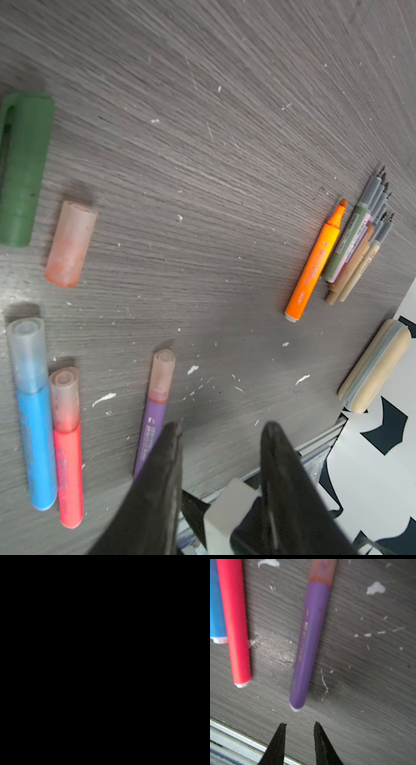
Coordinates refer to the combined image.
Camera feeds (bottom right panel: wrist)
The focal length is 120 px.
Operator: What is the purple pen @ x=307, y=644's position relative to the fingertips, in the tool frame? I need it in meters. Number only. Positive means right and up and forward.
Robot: 0.006, 0.060, 0.021
